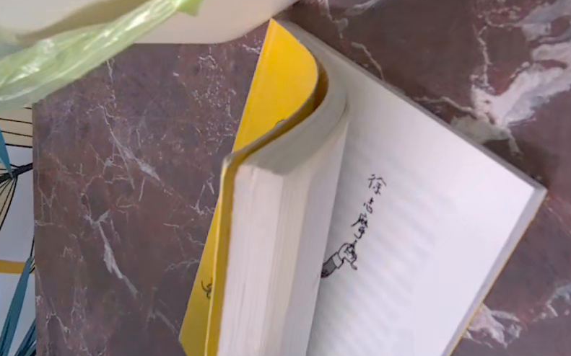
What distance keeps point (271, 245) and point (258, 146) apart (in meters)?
0.028

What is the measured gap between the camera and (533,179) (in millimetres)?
170

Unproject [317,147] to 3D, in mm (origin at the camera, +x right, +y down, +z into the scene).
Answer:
(10, -10, 153)

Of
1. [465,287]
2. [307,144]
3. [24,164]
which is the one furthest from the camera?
[24,164]

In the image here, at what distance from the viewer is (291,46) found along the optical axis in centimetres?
23.0

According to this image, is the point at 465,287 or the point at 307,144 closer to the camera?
the point at 307,144

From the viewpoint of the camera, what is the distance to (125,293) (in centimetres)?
43.0

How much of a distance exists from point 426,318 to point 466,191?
5.3 centimetres

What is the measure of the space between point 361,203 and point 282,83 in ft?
0.218

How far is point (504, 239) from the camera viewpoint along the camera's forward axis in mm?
172

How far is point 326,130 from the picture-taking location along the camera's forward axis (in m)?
0.162

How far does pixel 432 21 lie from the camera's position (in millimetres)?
190

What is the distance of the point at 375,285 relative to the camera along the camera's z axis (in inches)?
8.74

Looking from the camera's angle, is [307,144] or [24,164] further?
[24,164]

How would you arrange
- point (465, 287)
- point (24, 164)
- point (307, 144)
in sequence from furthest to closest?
point (24, 164)
point (465, 287)
point (307, 144)

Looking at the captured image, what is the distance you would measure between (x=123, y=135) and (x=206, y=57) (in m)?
0.136

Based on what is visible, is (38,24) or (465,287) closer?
(38,24)

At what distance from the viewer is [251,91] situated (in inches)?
10.13

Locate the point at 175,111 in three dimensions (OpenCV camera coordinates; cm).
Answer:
(-7.8, -4.5, 34.1)

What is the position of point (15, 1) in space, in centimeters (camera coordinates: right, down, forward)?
(-8.6, -5.3, 15.2)

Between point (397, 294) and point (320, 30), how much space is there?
0.393ft

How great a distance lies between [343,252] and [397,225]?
37 millimetres

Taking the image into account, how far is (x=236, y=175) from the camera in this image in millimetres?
133
